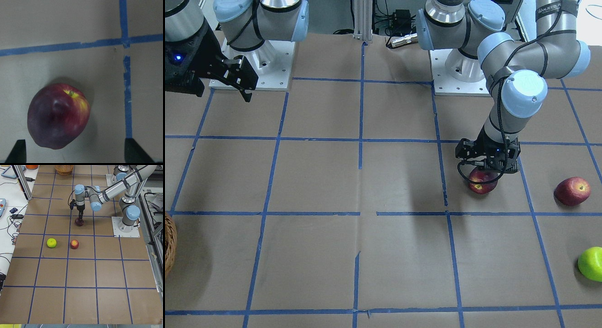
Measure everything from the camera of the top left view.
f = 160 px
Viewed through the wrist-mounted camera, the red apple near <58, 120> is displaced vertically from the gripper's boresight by 1.2 cm up.
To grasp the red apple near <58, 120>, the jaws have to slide left.
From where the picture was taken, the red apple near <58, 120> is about 19.0 cm away.
